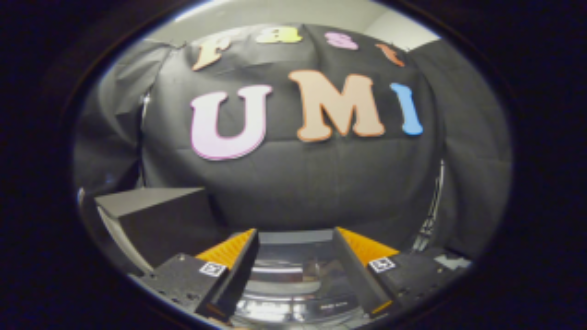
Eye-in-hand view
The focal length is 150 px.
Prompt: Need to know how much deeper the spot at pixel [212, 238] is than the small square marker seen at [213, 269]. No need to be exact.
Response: The spot at pixel [212, 238] is farther by 29 centimetres.

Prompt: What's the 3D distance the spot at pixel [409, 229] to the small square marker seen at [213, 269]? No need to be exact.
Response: It's about 81 centimetres.

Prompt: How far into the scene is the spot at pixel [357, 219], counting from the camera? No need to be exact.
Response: The spot at pixel [357, 219] sits about 49 centimetres away.

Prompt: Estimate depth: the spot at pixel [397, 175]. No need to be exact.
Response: Its depth is about 49 centimetres.

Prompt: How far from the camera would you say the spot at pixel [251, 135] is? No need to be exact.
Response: Roughly 43 centimetres from the viewpoint.

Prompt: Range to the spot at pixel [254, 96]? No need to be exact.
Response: That's 43 centimetres.

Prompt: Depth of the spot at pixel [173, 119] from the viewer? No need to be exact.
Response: I'd say 39 centimetres.

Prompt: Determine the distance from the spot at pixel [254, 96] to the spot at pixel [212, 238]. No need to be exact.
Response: I'd say 53 centimetres.

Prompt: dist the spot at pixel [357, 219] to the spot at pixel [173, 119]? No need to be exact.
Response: Best guess: 81 centimetres.

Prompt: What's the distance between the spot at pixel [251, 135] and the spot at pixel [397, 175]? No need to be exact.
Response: Approximately 55 centimetres.

